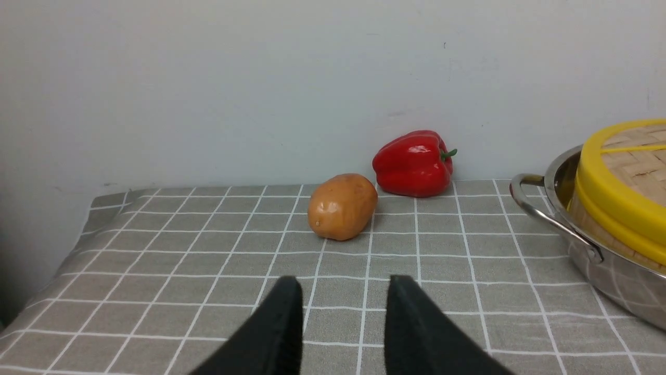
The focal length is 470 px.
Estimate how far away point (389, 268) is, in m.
0.441
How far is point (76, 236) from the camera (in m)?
0.700
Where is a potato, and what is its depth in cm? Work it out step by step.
Pixel: (342, 207)
Opposite edges: (309, 199), (374, 212)
Span in pixels = √((374 - 309)² + (212 - 199)²) = 66 px
Physical span ≈ 6.8 cm
Distance from the camera = focal length × physical span / span in pixels = 470 × 6.8 / 66 = 48.4 cm
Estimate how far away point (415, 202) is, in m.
0.548
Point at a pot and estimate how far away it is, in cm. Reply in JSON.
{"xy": [599, 271], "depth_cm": 37.1}
